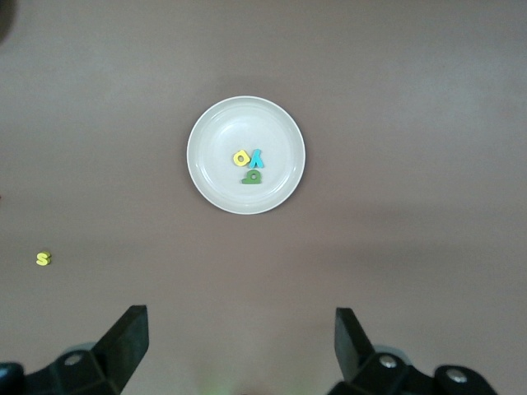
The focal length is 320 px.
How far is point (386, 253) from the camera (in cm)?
59.7
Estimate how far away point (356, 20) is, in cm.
51.3
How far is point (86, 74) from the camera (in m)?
0.526
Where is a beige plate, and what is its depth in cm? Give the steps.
Position in the image: (219, 135)
Edge pixels: (186, 155), (305, 155)
Size in pixels = 305 - 186 = 119 px
True size ≈ 20.0 cm
Distance from the camera = focal length × true size / size in pixels = 320 × 20.0 / 119 = 53.8 cm
